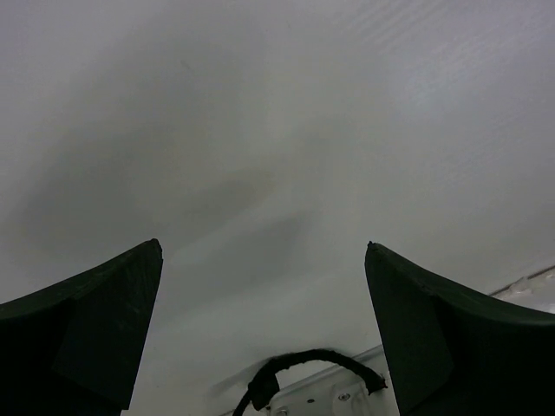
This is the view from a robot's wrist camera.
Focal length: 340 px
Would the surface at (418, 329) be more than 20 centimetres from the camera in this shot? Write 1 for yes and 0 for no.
0

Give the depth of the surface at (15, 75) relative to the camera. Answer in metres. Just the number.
0.153

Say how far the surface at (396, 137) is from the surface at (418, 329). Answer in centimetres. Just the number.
11.8

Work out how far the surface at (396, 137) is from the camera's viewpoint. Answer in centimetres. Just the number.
18.4

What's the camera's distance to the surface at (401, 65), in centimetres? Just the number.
16.5

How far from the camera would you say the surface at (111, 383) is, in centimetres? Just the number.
10.2

